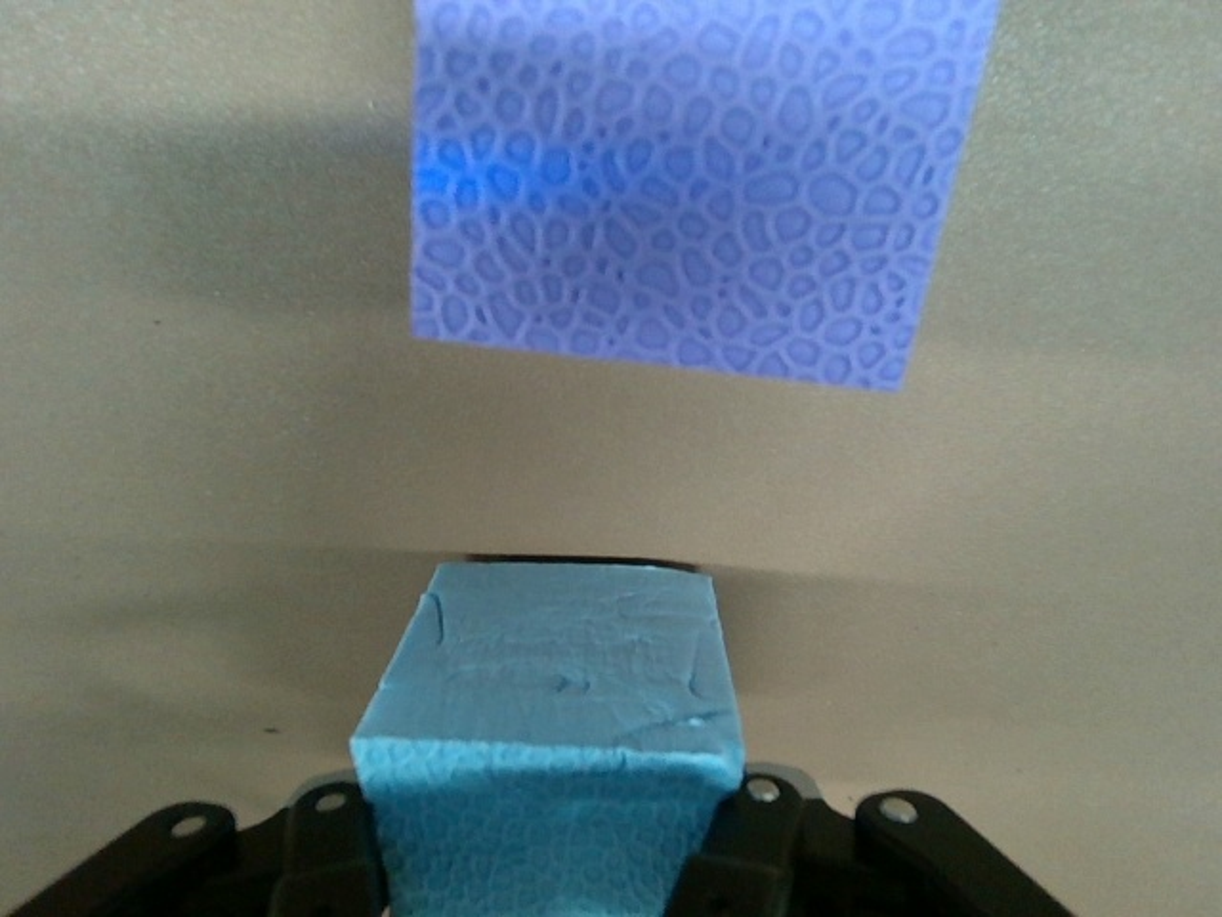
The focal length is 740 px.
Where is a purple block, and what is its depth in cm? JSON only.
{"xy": [697, 182], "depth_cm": 8.3}
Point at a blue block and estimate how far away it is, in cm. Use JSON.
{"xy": [545, 736], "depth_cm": 11.0}
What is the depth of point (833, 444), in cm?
15.8
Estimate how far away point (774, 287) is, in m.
0.087
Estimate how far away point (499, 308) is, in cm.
9.0
